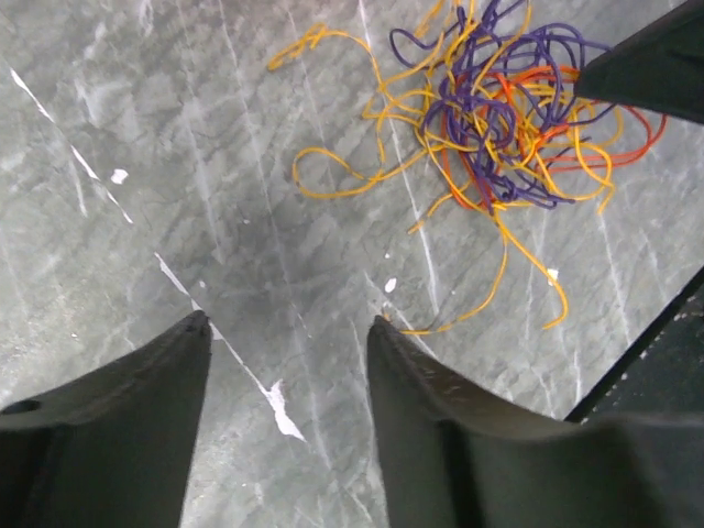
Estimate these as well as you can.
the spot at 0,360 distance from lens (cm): 18.4
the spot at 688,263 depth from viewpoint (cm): 33.7
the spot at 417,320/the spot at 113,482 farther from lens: spot at 417,320
